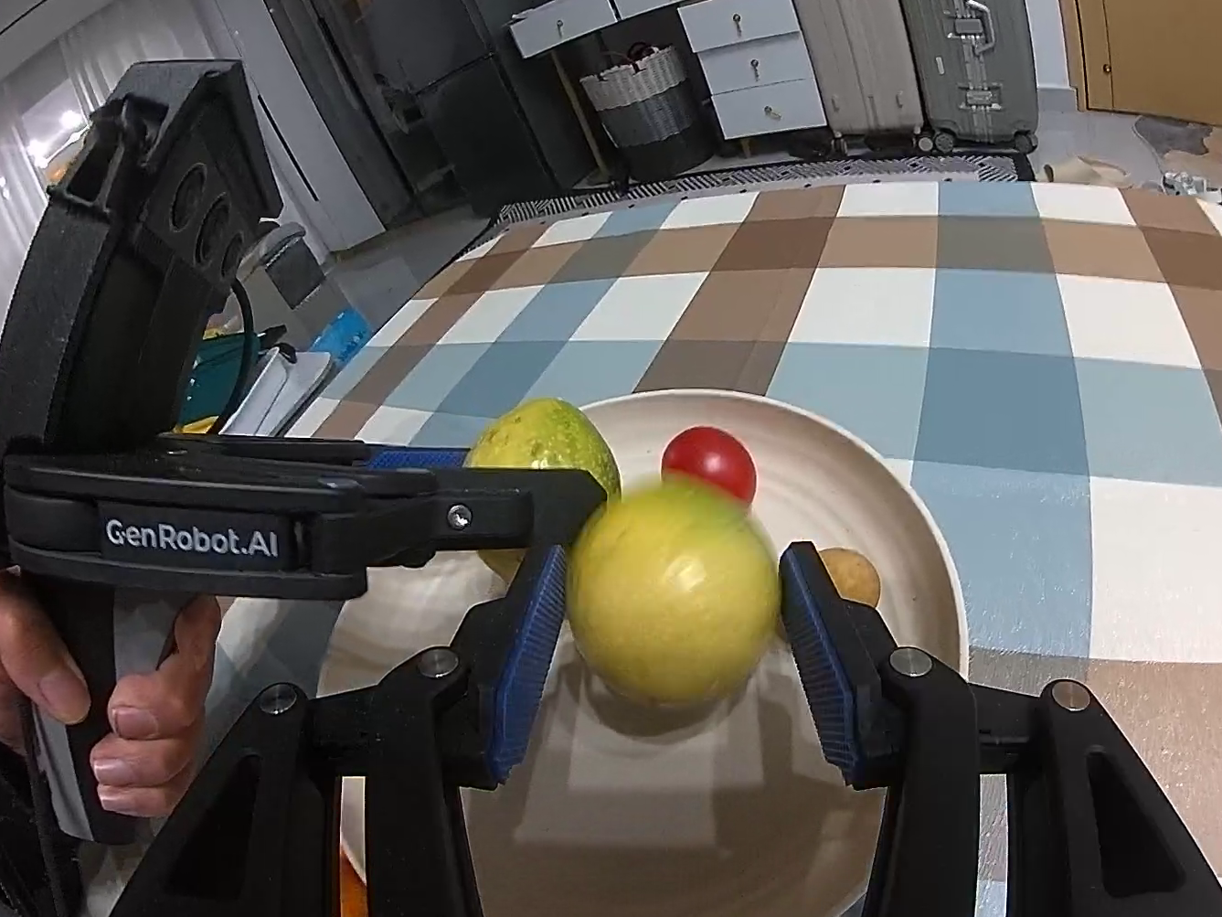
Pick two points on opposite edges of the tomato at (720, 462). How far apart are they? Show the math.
True size ≈ 3.1 cm
Edges: (667, 443), (757, 475)
Size in pixels = √((757 − 667)² + (475 − 443)²) = 96 px
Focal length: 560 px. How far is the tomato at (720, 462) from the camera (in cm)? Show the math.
Depth = focal length × true size ÷ size in pixels = 560 × 3.1 ÷ 96 = 18.1 cm
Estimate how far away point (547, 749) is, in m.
0.149
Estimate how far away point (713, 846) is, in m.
0.115
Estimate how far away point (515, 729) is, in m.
0.070
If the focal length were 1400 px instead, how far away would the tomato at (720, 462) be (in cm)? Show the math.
Depth = focal length × true size ÷ size in pixels = 1400 × 3.1 ÷ 96 = 45.2 cm
